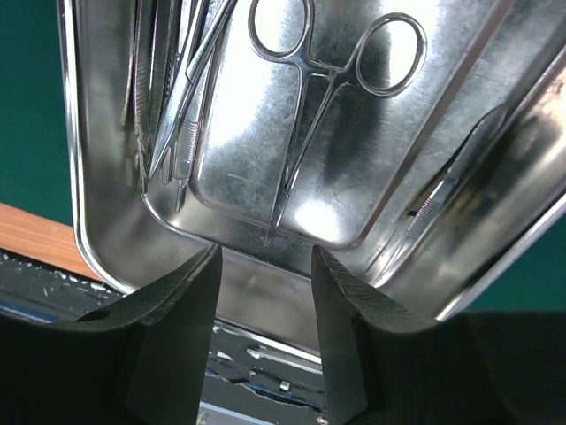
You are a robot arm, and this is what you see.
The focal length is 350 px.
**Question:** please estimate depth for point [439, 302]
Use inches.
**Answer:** Around 5.6 in

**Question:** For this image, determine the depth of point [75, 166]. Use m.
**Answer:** Around 0.127 m

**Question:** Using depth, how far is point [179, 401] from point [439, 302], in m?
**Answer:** Around 0.108 m

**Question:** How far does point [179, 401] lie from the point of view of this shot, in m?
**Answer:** Around 0.087 m

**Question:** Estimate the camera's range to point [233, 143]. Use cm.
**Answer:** Around 15.7 cm

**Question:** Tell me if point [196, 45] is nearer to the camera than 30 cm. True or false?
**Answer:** True

